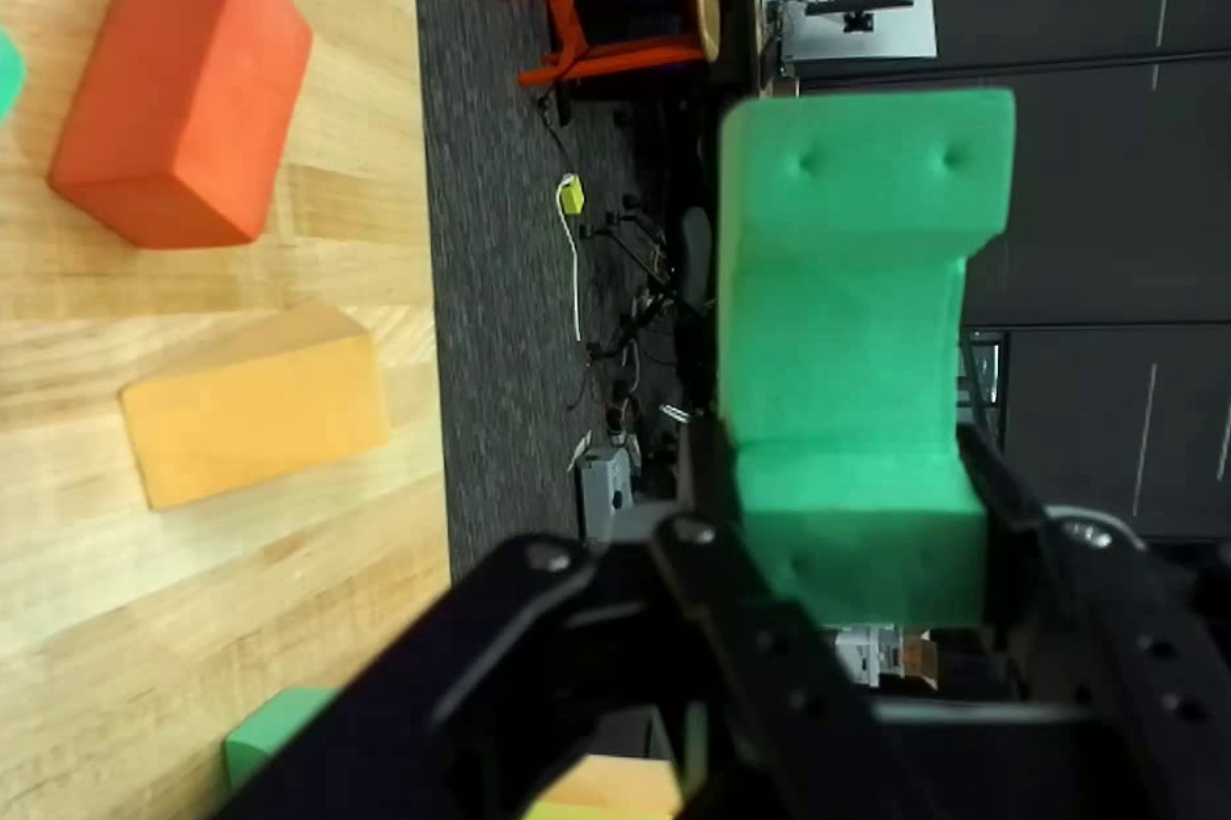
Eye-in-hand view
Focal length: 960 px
width across the green notched block seen at (846, 339):
4 centimeters.
the green notched block seen at (846, 339) longest visible dimension:
8 centimeters.
the green notched block seen at (846, 339) distance from viewpoint:
15 centimeters.
dist the green notched block seen at (846, 339) to the red block seen at (183, 104):
18 centimeters.
shallower of the yellow-orange wedge seen at (254, 408) and the red block seen at (183, 104):
The red block.
